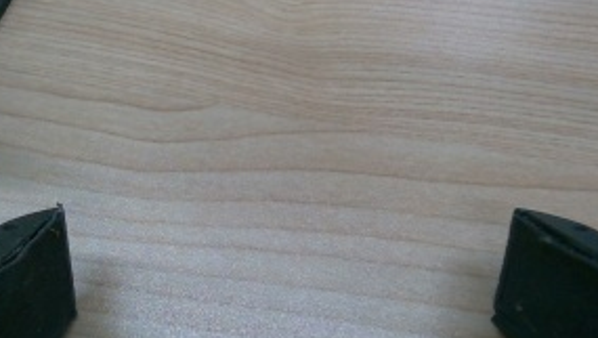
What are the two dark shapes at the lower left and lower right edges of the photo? They look like the fingers of the gripper that the camera is mounted on.
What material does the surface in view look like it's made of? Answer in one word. Wood
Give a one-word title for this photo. Emptiness
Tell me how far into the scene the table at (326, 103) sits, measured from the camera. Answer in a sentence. The camera is separated from the table at (326, 103) by 12.7 centimeters.
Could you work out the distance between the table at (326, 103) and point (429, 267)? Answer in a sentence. As the crow flies, the table at (326, 103) to point (429, 267) is 5.0 centimeters.
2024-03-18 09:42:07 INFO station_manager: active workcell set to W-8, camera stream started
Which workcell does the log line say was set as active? The active workcell was set to W-8.
